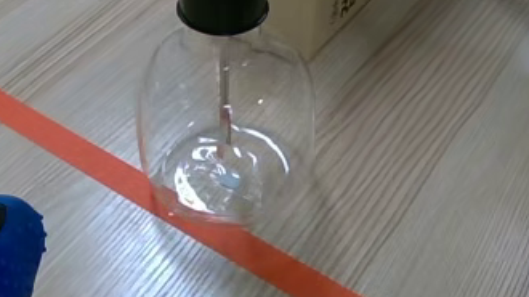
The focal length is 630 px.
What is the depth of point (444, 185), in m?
0.362
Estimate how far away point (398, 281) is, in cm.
32.5
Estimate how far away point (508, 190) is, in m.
0.360
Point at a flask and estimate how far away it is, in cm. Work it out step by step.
Location: (226, 95)
Edges: (151, 61), (302, 61)
Span in pixels = 302 − 151 = 151 px
True span ≈ 7.3 cm
Depth = focal length × true span ÷ span in pixels = 630 × 7.3 ÷ 151 = 30.5 cm
